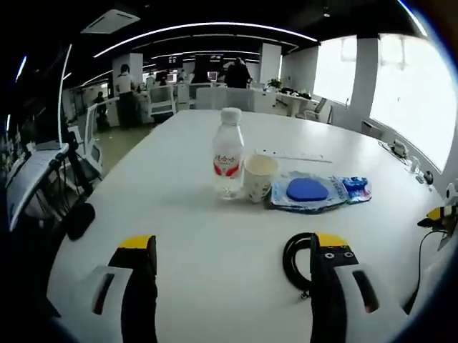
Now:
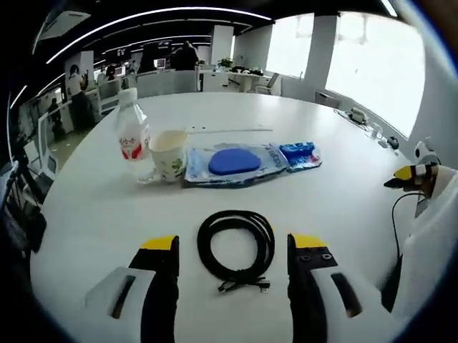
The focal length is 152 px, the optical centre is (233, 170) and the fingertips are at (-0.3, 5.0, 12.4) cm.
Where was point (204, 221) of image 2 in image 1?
[289, 240]
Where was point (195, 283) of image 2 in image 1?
[278, 292]
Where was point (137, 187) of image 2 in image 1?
[220, 202]
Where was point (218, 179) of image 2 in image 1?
[296, 204]
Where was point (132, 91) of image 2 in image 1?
[237, 113]
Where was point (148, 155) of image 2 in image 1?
[240, 175]
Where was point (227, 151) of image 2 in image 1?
[301, 179]
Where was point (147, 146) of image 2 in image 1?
[243, 167]
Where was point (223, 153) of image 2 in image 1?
[298, 182]
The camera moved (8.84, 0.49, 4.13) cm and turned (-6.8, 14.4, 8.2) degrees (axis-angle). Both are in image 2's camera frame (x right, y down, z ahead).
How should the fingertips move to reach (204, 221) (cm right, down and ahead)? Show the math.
In image 1: (289, 240)
Lens distortion: too large to triangulate
Depth by eye ≈ 20.6 cm
Right of the camera ≈ -4.2 cm
Down from the camera ≈ 7.5 cm
Offset = (right, down, depth) - fingertips = (-4.2, 7.5, 20.6) - (-0.3, 5.0, 12.4) = (-3.9, 2.5, 8.2) cm
Between the fingers? no
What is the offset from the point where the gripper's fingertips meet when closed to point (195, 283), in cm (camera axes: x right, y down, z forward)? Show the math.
In image 1: (278, 292)
Lens distortion: too large to triangulate
Depth by eye ≈ 14.2 cm
Right of the camera ≈ -4.7 cm
Down from the camera ≈ 13.8 cm
Offset = (right, down, depth) - fingertips = (-4.7, 13.8, 14.2) - (-0.3, 5.0, 12.4) = (-4.4, 8.8, 1.8) cm
Between the fingers? no
